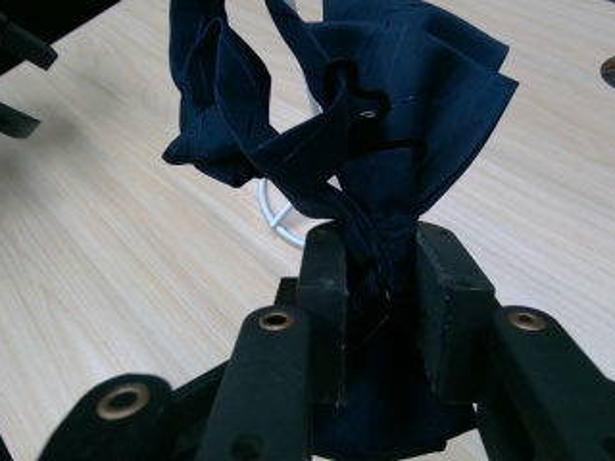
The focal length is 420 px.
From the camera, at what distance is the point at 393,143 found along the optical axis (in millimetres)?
90

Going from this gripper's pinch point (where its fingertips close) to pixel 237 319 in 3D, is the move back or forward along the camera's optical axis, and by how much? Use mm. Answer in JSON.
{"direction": "forward", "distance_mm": 177}

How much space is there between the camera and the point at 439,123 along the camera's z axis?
0.302ft

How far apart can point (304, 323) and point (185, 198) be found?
0.999 feet

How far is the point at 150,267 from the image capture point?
1.071ft

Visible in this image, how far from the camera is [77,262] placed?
1.127 feet

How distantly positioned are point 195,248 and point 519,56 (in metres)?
0.324

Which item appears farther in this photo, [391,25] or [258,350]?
[391,25]

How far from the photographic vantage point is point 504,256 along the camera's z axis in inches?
10.60

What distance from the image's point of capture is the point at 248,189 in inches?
13.58

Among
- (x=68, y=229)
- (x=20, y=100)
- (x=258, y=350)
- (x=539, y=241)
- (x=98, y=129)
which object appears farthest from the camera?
(x=20, y=100)

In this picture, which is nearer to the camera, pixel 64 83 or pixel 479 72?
pixel 479 72

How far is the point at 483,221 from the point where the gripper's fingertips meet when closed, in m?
0.204

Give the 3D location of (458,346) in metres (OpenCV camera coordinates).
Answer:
(0.027, 0.021, 0.074)

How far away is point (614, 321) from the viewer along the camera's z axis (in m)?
0.234

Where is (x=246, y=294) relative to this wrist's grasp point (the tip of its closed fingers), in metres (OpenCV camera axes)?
(-0.059, 0.039, 0.185)

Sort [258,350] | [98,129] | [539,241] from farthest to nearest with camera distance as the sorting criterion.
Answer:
[98,129], [539,241], [258,350]

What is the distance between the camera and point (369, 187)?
91 millimetres

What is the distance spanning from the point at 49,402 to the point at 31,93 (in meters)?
0.353

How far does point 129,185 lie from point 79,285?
9.5 centimetres

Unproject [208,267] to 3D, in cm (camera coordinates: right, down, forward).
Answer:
(-7.2, 2.8, 31.5)

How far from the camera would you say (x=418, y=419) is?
0.279 ft

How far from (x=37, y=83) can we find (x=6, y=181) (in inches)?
5.62

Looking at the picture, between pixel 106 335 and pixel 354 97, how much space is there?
0.925ft

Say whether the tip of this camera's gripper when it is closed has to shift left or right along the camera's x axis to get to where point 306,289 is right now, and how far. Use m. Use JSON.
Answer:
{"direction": "left", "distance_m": 0.018}

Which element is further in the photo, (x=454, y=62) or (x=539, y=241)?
(x=539, y=241)

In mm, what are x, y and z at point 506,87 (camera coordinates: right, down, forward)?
(43, -31, 86)
